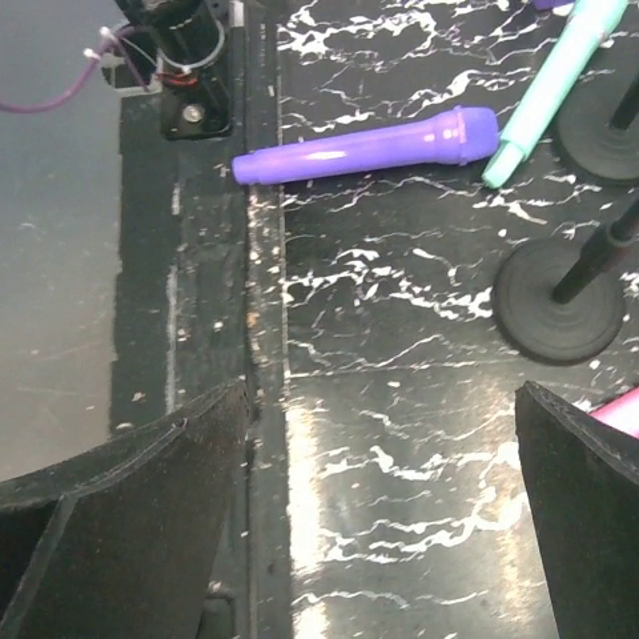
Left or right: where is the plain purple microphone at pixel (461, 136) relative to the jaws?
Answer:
Right
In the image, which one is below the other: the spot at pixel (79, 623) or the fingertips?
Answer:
The spot at pixel (79, 623)
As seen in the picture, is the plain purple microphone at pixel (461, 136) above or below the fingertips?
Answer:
Above
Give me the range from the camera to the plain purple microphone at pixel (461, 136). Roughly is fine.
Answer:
Approx. 44 centimeters
